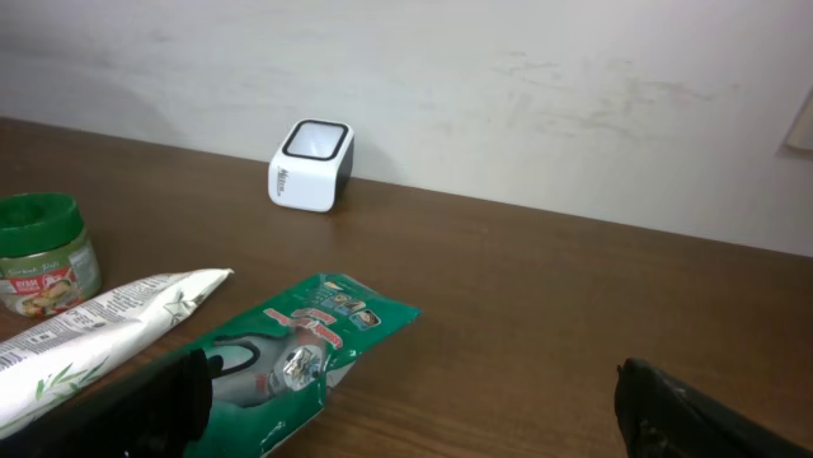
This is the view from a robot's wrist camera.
The left-right offset of the green-lidded jar seen at (48, 266) with respect to the end effector is 0.272m left.
Along the tool axis, the green packet seen at (283, 351) sits beyond the tool tip by 0.155m.
In the photo, the green packet seen at (283, 351) is found to the left of the gripper.
Looking down the gripper's axis, the fingertips are behind the green-lidded jar seen at (48, 266) by 0.197m.
